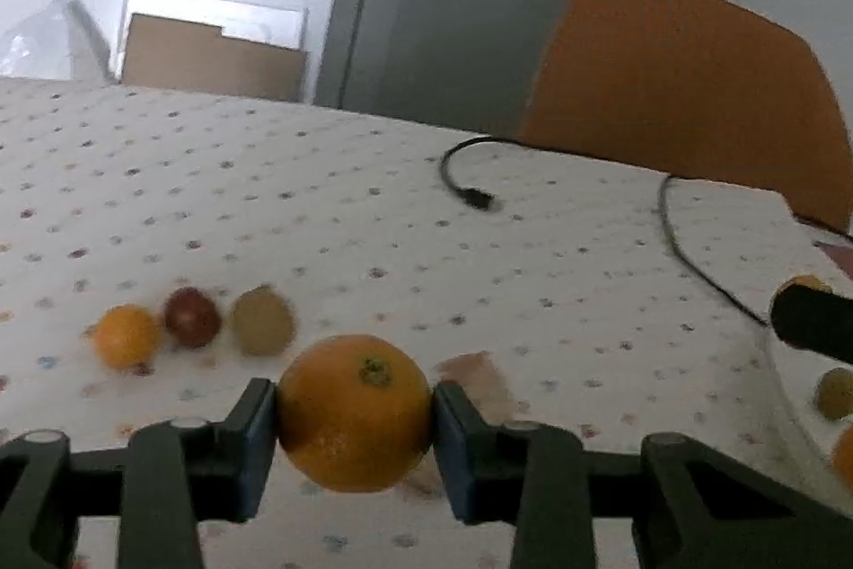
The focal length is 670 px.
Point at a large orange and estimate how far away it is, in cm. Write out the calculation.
Position in the image: (353, 401)
Edge pixels: (353, 335), (353, 492)
Span in pixels = 492 - 335 = 157 px
Actual span ~ 3.5 cm
Depth = focal length * actual span / span in pixels = 670 * 3.5 / 157 = 14.9 cm
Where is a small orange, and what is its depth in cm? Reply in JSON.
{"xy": [128, 336], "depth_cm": 23.9}
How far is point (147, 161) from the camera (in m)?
0.389
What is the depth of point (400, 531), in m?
0.209
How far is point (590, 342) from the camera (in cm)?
31.8
